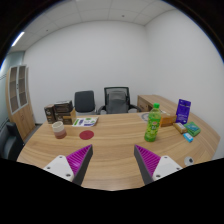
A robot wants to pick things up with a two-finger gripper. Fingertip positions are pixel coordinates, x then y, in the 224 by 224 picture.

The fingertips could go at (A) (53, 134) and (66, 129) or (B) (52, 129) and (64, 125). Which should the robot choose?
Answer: B

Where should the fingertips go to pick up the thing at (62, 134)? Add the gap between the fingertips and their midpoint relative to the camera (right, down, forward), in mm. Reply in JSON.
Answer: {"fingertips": [[52, 131], [65, 126]], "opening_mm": 90, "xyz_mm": [-324, 106, 446]}

